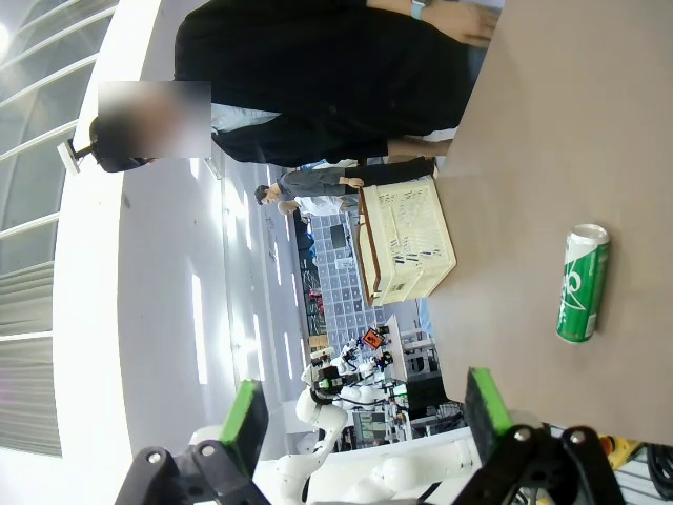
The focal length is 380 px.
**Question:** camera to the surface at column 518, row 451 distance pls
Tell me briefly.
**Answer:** Its depth is about 0.083 metres.

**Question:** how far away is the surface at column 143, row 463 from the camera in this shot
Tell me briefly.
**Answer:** It's about 0.084 metres away.

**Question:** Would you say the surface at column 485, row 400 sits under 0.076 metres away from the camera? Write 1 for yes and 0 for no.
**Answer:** 0

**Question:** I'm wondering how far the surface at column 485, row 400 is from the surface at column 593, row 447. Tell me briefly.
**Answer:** Approximately 0.041 metres.

